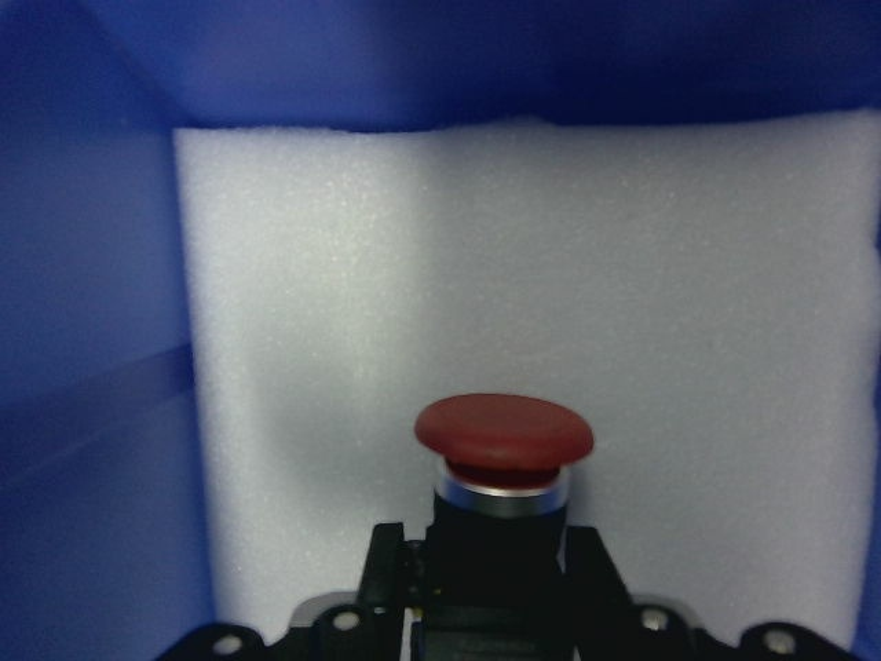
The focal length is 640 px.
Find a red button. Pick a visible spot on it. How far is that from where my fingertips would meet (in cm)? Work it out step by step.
Where the fingertips would meet: pixel (493, 562), depth ~ 16.0 cm
Red button: pixel (487, 434), depth ~ 13.6 cm
Ahead = object depth - fingertip depth = 13.6 - 16.0 = -2.4 cm
Right of the fingertips ~ -0.3 cm
Down from the fingertips ~ -3.6 cm
Total distance = sqrt(ahead**2 + right**2 + down**2) = sqrt((-2.4)**2 + (-0.3)**2 + (-3.6)**2) = 4.3 cm
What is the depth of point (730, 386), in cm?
16.1
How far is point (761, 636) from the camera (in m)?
0.10
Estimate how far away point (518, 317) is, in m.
0.16
